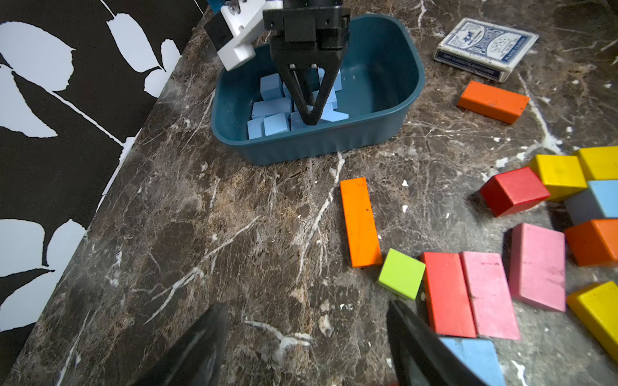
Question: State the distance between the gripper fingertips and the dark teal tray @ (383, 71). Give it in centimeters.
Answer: 31.9cm.

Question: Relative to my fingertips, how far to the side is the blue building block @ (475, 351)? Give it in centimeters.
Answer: Right by 13.0cm.

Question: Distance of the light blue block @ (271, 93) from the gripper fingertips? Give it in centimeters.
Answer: 29.5cm.

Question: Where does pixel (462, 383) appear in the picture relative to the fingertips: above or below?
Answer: Below.

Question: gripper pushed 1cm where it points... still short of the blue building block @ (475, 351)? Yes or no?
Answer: Yes.

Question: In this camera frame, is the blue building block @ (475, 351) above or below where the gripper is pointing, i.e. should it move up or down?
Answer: Down.

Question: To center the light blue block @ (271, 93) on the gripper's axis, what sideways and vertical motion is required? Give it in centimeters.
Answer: Left by 4.8cm, up by 5.9cm.

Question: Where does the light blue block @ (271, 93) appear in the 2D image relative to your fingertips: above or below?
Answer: Above.

